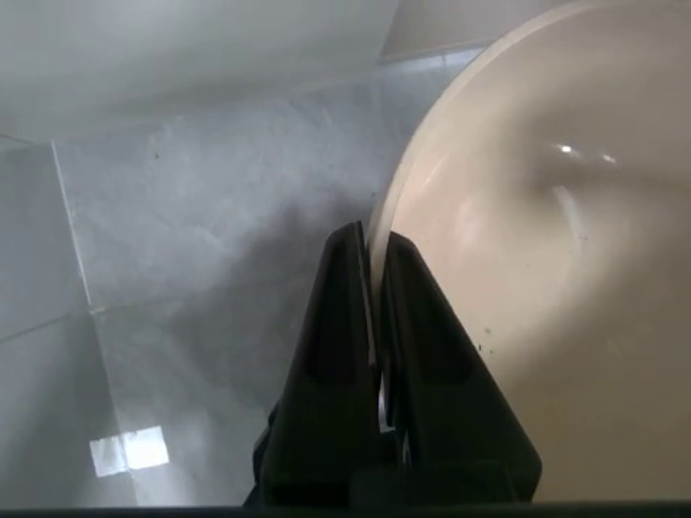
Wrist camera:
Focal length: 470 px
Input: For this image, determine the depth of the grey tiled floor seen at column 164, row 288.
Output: about 66.6 cm
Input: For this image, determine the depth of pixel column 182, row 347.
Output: about 67.7 cm
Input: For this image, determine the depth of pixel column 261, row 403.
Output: about 69.4 cm
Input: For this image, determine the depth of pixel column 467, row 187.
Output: about 15.2 cm
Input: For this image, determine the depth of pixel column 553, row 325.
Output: about 16.5 cm
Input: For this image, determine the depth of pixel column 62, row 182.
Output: about 64.1 cm
